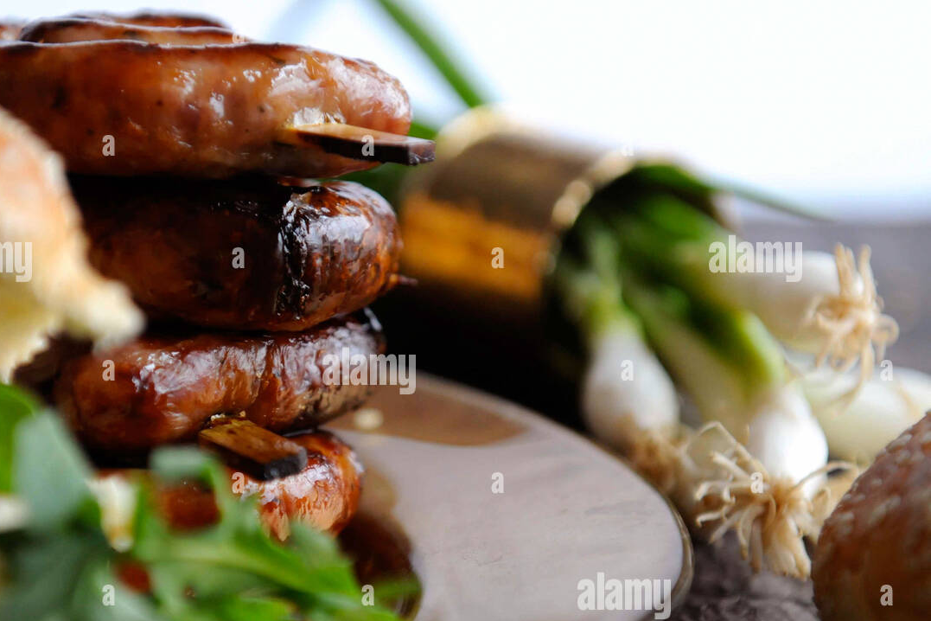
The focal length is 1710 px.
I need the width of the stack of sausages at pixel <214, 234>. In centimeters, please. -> About 9.4 cm
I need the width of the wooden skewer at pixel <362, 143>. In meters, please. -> About 0.005 m
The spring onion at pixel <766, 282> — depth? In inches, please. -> About 16.0 in
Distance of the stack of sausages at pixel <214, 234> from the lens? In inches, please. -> About 11.5 in
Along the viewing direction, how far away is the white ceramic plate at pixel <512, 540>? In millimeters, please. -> About 299 mm
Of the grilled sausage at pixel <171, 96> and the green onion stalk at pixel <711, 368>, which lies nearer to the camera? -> The grilled sausage
